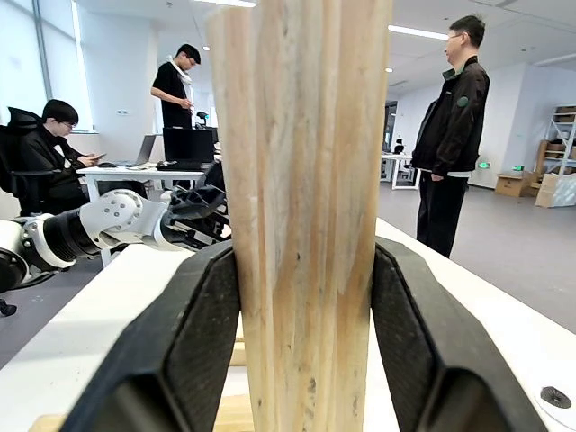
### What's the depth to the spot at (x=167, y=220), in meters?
0.294 meters

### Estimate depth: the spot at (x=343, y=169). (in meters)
0.074 meters

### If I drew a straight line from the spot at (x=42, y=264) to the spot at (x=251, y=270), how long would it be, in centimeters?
36.4 centimeters

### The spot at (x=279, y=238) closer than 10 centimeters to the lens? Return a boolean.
True

